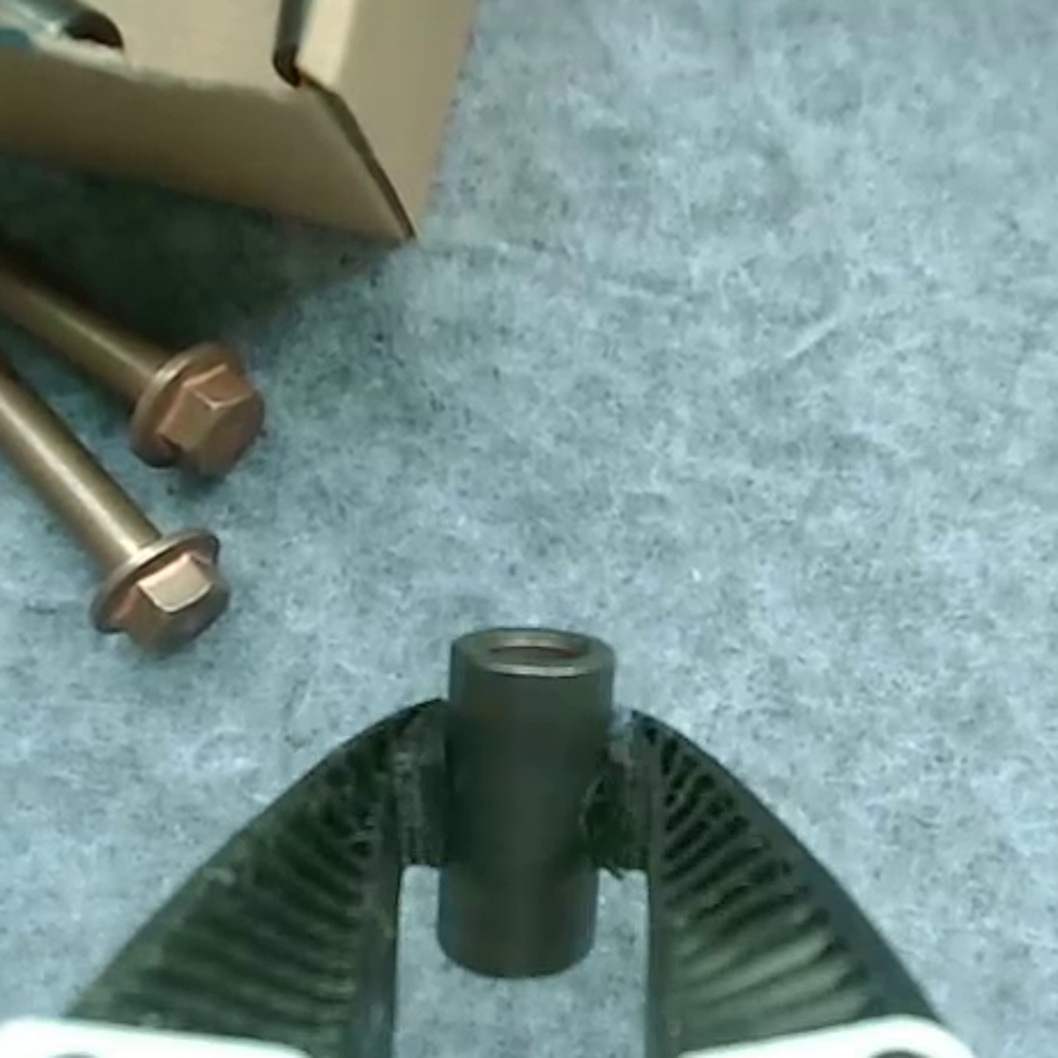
A grasp on the upright sleeve at <525, 813> requires a jaw opening of about 15 mm.
The estimate for the length of the upright sleeve at <525, 813> is 38 mm.
The camera's distance to the upright sleeve at <525, 813> comes out to 110 mm.
